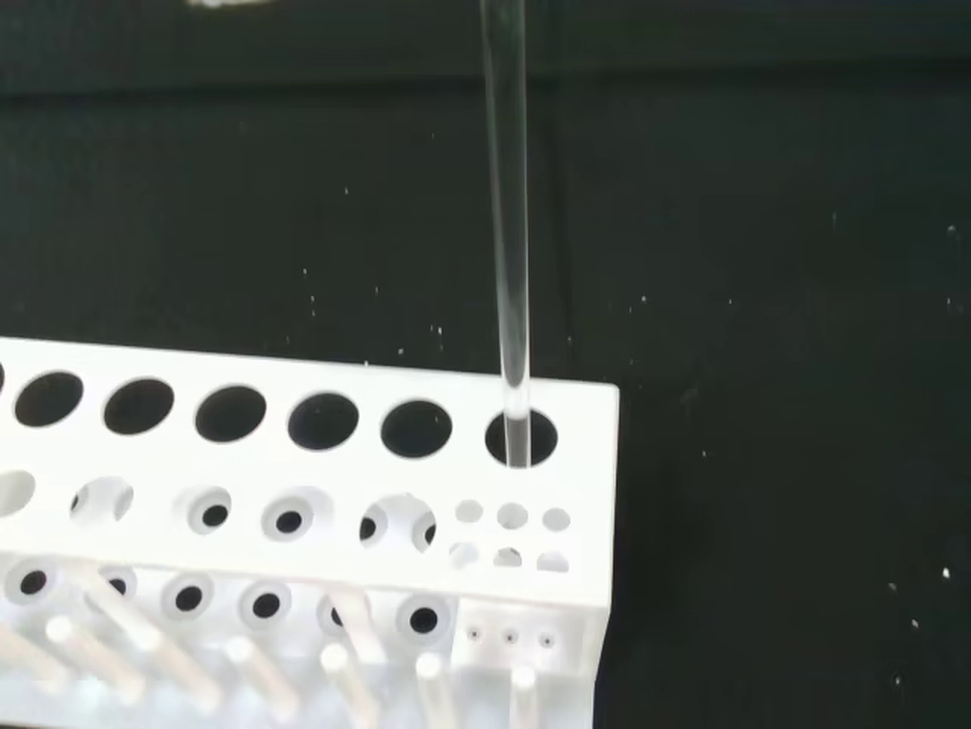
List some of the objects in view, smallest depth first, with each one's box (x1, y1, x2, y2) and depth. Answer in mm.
1. clear glass tube: [481, 0, 531, 468], 198 mm
2. white test tube rack: [0, 339, 617, 729], 260 mm

